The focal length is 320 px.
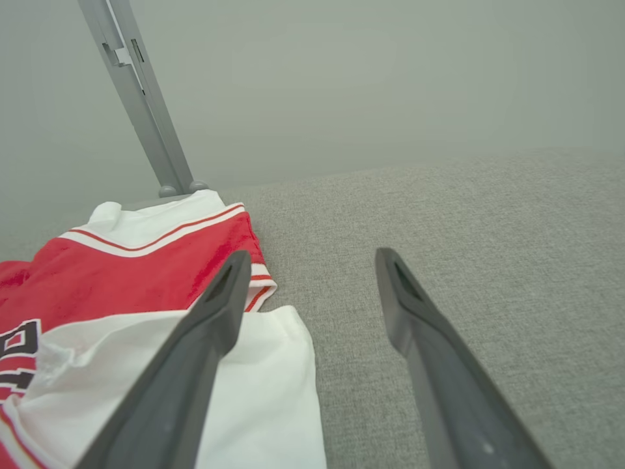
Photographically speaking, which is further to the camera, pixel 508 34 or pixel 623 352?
pixel 508 34

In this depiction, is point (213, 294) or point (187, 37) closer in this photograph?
point (213, 294)

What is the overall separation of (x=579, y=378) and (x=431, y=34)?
54.9 cm

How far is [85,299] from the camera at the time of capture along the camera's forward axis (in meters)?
0.20

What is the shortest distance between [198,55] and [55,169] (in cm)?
37.7

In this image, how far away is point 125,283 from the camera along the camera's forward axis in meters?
0.21

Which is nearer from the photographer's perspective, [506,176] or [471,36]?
[506,176]

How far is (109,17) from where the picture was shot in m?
0.47

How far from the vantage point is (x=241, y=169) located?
2.113ft

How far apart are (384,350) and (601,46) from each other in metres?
0.72

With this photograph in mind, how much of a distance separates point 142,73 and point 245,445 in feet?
1.94

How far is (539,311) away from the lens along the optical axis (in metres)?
0.18

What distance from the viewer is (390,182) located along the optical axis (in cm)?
31.6

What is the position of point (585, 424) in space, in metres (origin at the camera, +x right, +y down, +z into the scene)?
(0.116, 0.081, 0.136)

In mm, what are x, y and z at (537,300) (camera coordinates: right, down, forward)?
(128, 38, 186)

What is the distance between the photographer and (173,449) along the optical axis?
54 millimetres

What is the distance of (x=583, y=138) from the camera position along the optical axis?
666mm

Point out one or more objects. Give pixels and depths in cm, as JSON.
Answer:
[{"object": "slanted strut", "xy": [144, 103], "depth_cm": 55.4}]
